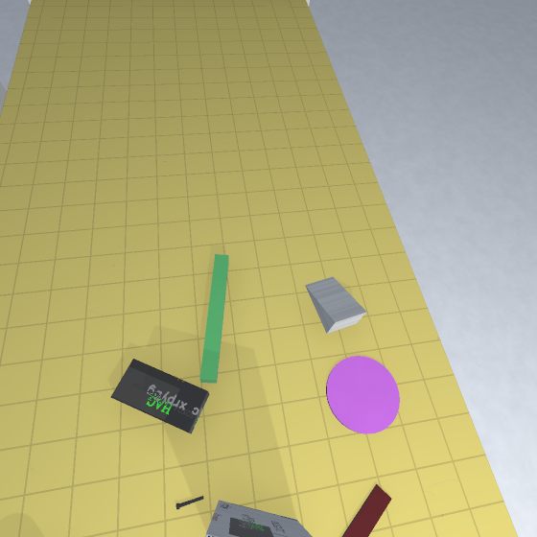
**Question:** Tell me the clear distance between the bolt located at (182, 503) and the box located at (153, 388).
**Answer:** 67 mm.

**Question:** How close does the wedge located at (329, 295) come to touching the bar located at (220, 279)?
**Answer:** 122 mm.

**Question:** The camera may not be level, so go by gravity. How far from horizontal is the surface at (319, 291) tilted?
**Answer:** 31 degrees.

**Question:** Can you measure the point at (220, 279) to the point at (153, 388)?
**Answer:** 171 mm.

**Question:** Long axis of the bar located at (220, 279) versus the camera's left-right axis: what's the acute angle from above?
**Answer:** 88 degrees.

